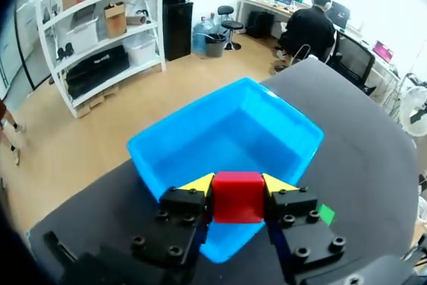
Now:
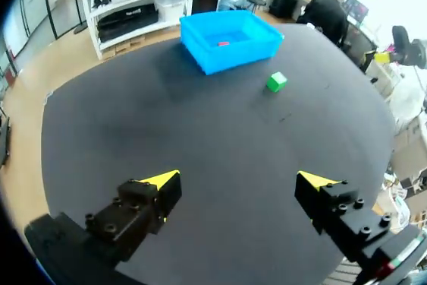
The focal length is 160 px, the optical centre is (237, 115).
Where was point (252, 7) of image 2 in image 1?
[228, 32]
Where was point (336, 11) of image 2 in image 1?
[321, 22]
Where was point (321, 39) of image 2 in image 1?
[331, 76]
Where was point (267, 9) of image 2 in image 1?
[244, 31]
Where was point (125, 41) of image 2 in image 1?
[98, 94]
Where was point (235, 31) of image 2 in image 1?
[231, 115]
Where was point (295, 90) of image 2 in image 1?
[337, 207]
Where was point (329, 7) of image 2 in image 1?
[313, 20]
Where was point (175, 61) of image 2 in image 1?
hidden
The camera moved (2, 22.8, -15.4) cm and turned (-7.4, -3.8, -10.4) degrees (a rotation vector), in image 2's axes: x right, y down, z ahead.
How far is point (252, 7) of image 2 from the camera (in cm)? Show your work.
Same point in image 1: (228, 32)
Lens distortion: too large to triangulate
Depth ≈ 199.8 cm
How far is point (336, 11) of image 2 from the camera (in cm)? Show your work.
Same point in image 1: (321, 22)
Lens distortion: too large to triangulate
Depth ≈ 122.4 cm
